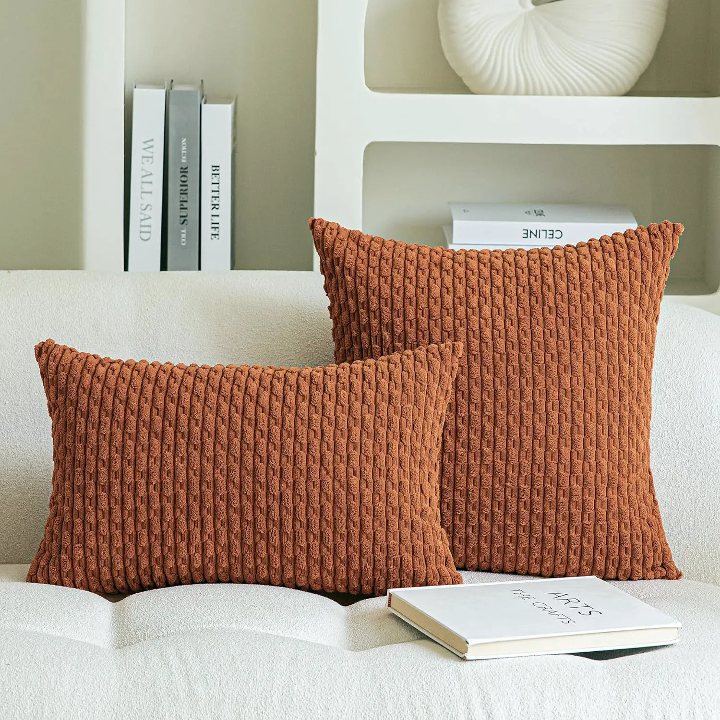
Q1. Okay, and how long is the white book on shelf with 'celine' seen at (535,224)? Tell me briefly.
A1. 0.26 m or so.

